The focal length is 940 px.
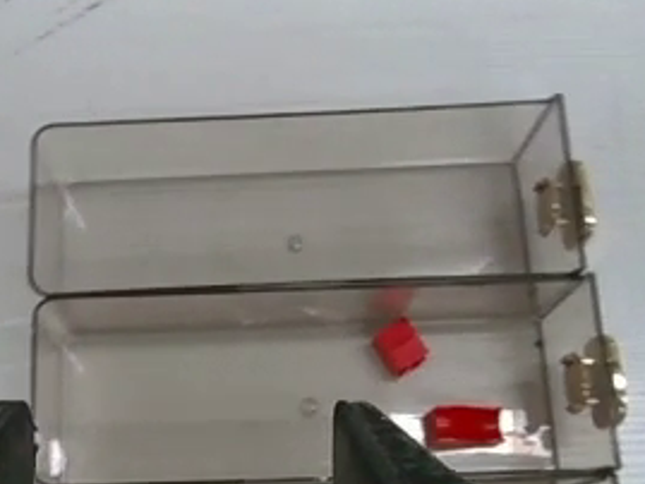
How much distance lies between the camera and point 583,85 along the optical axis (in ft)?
1.603

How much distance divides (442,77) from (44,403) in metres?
0.252

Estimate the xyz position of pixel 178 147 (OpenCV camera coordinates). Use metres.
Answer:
(-0.072, -0.046, 0.463)

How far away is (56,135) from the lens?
1.516 ft

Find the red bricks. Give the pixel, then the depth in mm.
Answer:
[399,343], 421 mm

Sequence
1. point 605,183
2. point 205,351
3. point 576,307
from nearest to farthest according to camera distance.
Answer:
point 576,307 < point 205,351 < point 605,183

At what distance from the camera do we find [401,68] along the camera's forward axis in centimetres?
48.6

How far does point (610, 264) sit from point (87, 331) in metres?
0.247

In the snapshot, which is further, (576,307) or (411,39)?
(411,39)

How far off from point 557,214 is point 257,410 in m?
0.158

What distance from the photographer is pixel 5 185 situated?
1.480ft

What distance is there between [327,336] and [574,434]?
0.385 feet

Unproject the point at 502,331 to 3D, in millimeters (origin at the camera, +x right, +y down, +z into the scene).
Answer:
(82, 42, 442)

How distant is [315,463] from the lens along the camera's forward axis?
414 mm

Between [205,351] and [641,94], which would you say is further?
[641,94]

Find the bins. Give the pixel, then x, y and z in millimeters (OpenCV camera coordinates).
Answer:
(279, 221), at (-22, -9, 453)

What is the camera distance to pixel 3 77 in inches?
18.55

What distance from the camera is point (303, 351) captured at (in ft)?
1.415

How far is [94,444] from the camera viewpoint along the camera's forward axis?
41.0 centimetres
